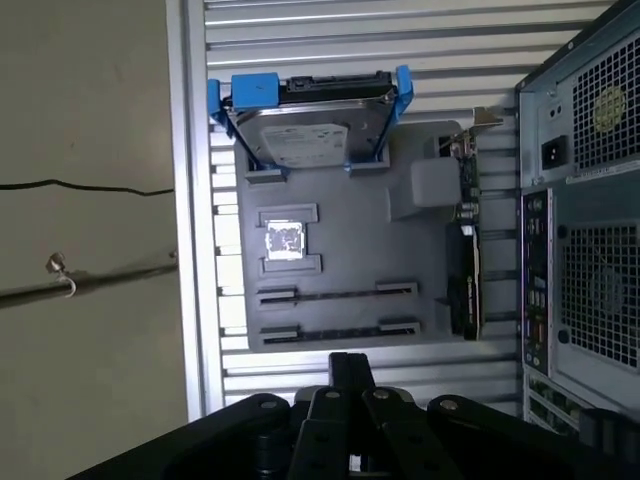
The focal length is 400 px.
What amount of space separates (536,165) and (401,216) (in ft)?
0.477

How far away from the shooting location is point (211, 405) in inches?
14.98

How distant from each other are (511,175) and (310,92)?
0.244 meters

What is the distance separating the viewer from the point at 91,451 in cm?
118.5

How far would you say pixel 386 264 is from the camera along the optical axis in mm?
371

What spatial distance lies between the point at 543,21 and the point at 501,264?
0.237 metres

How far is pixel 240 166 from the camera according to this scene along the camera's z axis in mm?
373

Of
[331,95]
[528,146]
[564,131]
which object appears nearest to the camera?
[331,95]

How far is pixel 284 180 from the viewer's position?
1.199 ft

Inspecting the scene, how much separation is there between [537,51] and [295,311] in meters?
0.340

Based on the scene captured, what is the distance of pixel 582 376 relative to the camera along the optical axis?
0.283 meters

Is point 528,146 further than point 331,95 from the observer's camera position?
Yes

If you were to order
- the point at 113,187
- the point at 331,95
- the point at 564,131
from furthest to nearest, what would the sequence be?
the point at 113,187 > the point at 564,131 > the point at 331,95

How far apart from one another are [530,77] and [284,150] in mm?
231

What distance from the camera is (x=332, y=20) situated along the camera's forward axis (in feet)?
1.247

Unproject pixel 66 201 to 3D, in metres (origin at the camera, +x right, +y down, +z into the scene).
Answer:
(-0.762, -0.128, 1.175)

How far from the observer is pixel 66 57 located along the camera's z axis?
3.850ft

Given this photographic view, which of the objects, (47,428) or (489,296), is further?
(47,428)

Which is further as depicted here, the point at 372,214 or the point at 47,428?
the point at 47,428

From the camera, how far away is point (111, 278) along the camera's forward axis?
545 millimetres

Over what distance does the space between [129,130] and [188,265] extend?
0.972 m

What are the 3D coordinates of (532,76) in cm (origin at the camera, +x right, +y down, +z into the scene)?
(18.6, -14.7, 34.4)

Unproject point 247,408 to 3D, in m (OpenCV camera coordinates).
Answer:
(-0.020, 0.044, 0.105)
